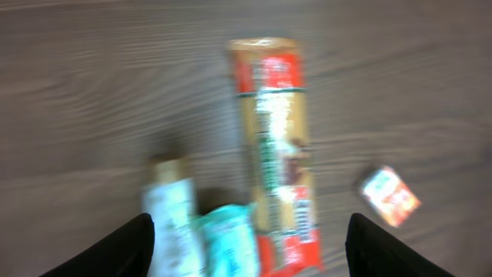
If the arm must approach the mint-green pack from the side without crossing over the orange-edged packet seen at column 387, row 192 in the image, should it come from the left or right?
left

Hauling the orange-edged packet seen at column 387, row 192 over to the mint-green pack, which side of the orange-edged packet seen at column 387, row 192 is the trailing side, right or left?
right

